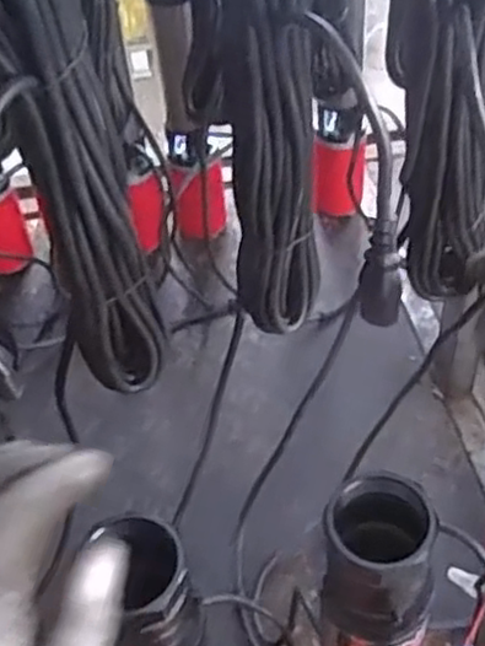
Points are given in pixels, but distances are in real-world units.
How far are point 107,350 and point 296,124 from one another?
0.199m

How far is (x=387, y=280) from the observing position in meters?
0.427

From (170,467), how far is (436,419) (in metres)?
0.320

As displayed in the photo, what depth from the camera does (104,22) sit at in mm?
725

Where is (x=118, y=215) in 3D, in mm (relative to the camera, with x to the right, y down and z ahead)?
(-76, -66, 495)

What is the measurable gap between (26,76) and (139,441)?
1.975ft

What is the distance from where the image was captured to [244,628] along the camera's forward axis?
80.7 cm

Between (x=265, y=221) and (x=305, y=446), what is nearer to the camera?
(x=265, y=221)

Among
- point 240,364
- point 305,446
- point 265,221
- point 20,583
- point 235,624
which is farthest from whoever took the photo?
point 240,364

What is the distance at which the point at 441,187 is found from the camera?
0.528 m

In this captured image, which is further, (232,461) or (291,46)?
(232,461)

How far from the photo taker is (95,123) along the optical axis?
446 millimetres

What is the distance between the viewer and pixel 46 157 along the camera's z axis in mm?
451

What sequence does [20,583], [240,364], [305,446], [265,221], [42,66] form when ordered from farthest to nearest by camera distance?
[240,364], [305,446], [265,221], [42,66], [20,583]

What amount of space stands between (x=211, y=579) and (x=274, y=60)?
63.7cm

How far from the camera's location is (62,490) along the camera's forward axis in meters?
0.338

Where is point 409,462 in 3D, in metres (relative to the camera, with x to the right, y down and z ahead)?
(0.188, 0.156, 0.904)

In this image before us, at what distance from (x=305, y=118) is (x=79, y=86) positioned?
0.429 ft

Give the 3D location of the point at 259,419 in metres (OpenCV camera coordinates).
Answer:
(0.022, 0.118, 0.994)

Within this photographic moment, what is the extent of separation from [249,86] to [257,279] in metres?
0.152

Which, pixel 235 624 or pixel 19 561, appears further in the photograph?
pixel 235 624

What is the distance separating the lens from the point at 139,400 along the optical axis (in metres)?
1.005

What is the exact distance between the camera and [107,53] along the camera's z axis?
0.744 metres
